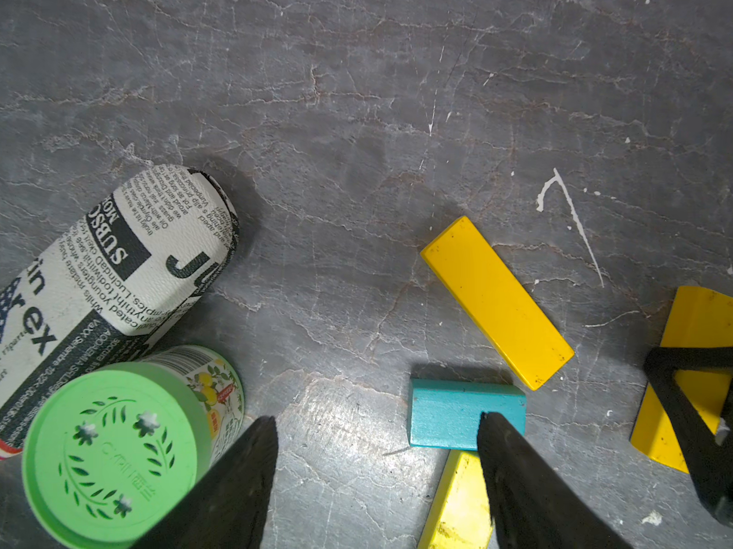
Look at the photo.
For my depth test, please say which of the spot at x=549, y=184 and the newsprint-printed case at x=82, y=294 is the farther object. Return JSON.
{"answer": "spot at x=549, y=184"}
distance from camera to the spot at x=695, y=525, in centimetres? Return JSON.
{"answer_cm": 17.3}
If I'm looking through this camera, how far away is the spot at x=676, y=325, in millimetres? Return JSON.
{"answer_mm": 164}
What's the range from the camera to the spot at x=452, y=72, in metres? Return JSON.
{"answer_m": 0.175}
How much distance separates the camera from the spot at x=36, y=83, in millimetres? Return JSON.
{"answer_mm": 179}
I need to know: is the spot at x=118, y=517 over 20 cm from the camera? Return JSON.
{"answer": false}
